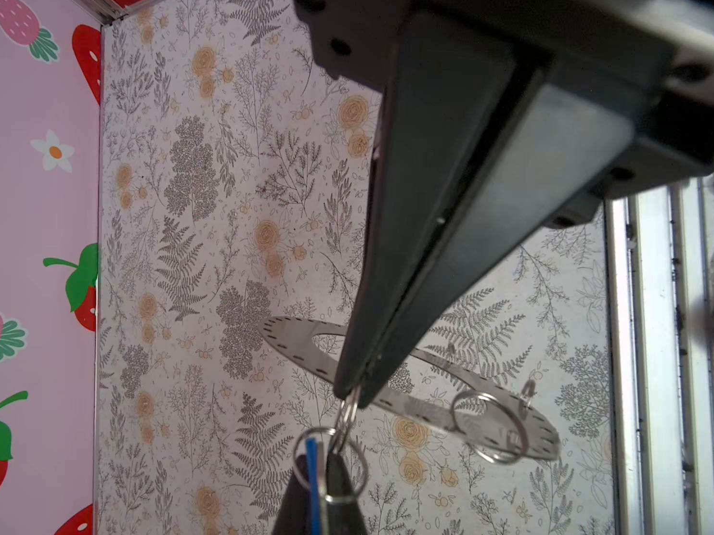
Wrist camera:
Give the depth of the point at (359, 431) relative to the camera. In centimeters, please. 37.6cm from the camera.
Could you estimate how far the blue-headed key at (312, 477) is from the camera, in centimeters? Maybe 7.7cm.
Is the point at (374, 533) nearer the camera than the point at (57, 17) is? yes
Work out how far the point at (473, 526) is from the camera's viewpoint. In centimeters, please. Looks like 34.0cm.
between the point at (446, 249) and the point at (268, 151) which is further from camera The point at (268, 151) is deeper.
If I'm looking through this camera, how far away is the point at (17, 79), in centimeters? Around 45.3cm.
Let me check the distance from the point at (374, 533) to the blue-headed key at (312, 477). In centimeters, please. About 37.6cm.
